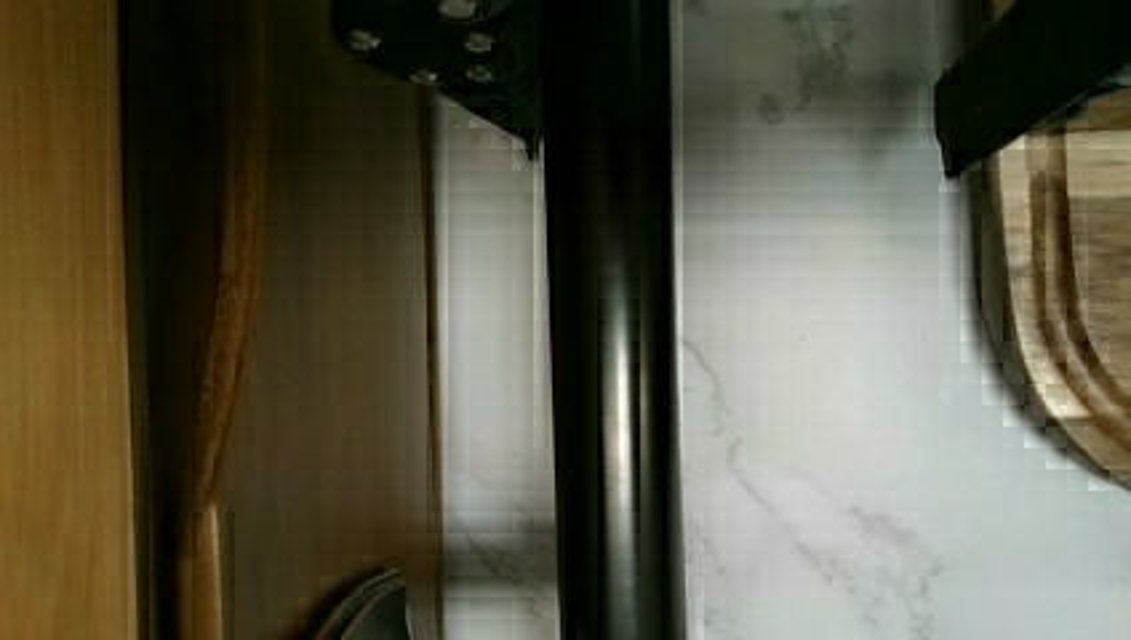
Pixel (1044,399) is 17 millimeters above the work surface.
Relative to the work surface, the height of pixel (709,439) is 0 millimeters.
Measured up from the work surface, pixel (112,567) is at 125 millimeters.
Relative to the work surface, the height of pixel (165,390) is 118 millimeters.
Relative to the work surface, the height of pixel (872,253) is 0 millimeters.
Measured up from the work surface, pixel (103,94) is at 126 millimeters.
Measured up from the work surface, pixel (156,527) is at 121 millimeters.
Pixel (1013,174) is 16 millimeters above the work surface.
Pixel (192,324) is 112 millimeters above the work surface.
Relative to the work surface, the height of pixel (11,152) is 126 millimeters.
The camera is 212 millimeters above the work surface.
